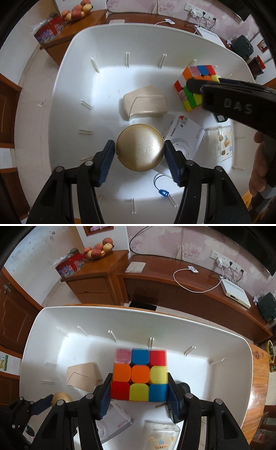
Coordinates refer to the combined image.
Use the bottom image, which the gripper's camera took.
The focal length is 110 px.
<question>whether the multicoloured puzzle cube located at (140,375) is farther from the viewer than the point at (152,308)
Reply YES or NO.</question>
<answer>NO</answer>
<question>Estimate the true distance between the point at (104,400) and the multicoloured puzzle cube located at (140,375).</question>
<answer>About 4.2 cm</answer>
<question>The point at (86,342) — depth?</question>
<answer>About 17.4 cm</answer>
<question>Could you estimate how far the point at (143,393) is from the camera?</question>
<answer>About 9.5 cm</answer>
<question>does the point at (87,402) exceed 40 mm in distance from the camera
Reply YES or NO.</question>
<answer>YES</answer>
